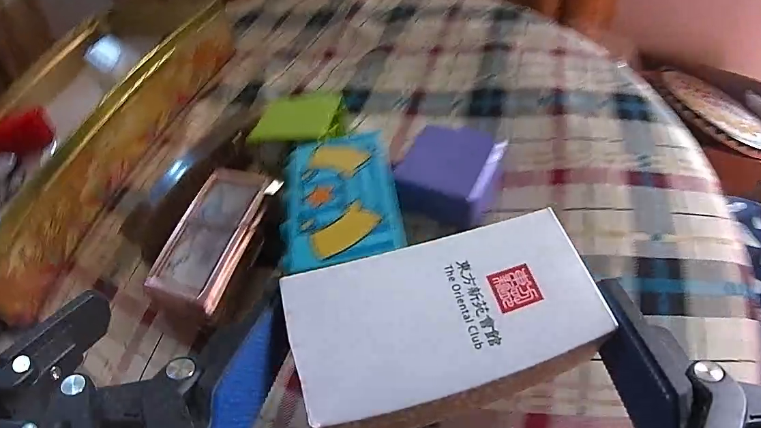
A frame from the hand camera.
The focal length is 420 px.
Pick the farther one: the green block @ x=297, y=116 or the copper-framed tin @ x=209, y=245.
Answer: It would be the green block.
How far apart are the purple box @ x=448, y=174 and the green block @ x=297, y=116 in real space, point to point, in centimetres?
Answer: My estimate is 7.8 cm.
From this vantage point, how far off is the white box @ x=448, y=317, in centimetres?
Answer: Approximately 9.3 cm.
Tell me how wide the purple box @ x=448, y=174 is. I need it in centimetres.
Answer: 4.1 cm or so.
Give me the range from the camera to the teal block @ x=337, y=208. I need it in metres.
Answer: The camera is 0.146 m from the teal block @ x=337, y=208.
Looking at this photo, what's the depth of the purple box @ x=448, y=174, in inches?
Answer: About 6.7 in.
